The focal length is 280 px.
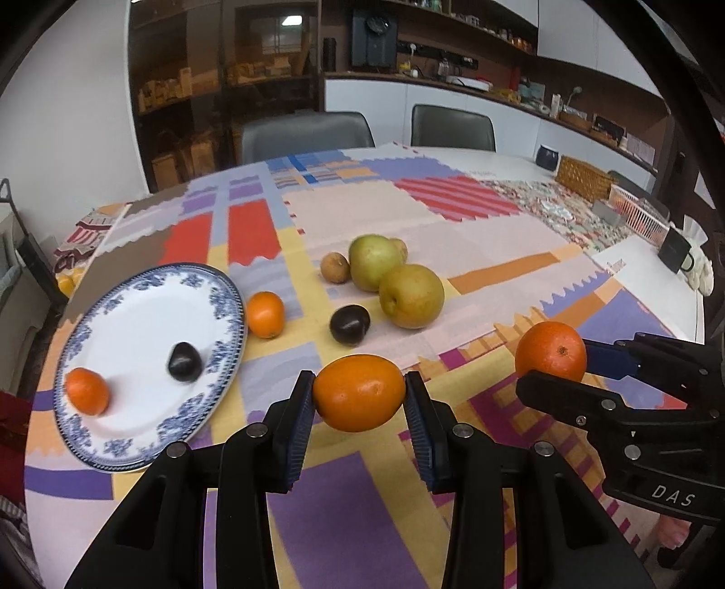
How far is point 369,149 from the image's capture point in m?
0.648

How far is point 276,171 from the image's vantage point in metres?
0.505

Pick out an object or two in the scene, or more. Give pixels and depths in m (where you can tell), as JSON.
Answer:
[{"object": "pink basket", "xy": [637, 211]}, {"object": "dark plum", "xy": [185, 361], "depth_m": 0.158}, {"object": "blue-and-white plate", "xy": [136, 313], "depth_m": 0.210}, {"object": "wicker basket", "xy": [582, 178], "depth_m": 0.551}]

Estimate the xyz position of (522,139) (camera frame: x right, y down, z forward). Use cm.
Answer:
(109.0, -112.6, 137.3)

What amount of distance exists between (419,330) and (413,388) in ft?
0.358

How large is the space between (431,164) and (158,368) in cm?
62.6

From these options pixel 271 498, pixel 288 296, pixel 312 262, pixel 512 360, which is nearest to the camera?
pixel 271 498

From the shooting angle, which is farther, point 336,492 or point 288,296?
point 288,296

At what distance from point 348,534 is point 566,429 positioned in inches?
6.40

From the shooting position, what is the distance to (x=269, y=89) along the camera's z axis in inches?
35.73

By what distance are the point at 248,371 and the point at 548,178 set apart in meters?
0.945

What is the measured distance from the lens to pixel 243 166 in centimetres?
55.4

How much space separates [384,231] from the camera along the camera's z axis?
320mm

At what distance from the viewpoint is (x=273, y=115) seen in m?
1.011

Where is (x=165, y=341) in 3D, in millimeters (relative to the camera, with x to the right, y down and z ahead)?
(-162, 28, 191)

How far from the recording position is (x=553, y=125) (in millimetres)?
1251

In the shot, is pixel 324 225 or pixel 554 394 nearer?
pixel 554 394

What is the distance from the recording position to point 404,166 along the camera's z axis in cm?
53.6
